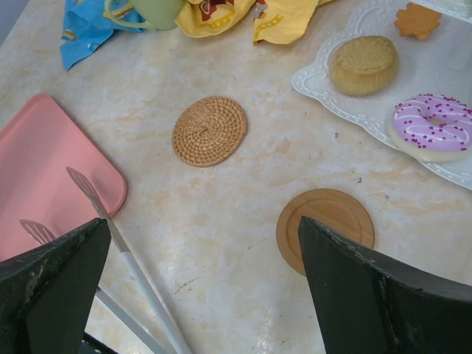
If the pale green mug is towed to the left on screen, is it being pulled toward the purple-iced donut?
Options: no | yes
no
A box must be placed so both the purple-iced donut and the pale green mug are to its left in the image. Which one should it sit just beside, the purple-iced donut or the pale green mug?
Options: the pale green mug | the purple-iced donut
the purple-iced donut
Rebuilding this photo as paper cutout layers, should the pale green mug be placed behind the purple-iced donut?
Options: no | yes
yes
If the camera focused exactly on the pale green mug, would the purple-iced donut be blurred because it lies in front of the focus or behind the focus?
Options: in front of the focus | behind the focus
in front of the focus
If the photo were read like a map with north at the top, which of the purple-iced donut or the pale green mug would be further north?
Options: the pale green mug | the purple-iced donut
the pale green mug
